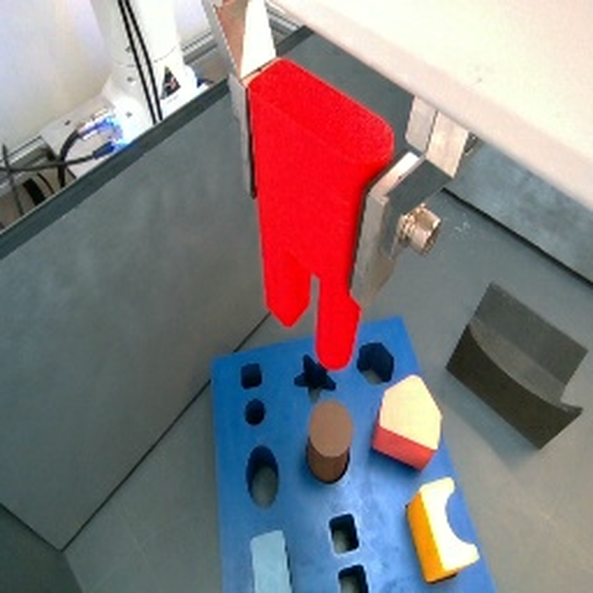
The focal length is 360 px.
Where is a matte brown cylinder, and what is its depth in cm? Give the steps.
Position in the image: (330, 427)
Edge pixels: (310, 439), (351, 444)
Size in the image = √((351 - 310)² + (444 - 439)²) = 41 px
Real size ≈ 3.6 cm
Depth = focal length × real size / size in the image = 360 × 3.6 / 41 = 31.6 cm
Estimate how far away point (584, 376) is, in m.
0.45
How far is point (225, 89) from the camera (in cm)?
47.2
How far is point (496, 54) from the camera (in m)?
0.07
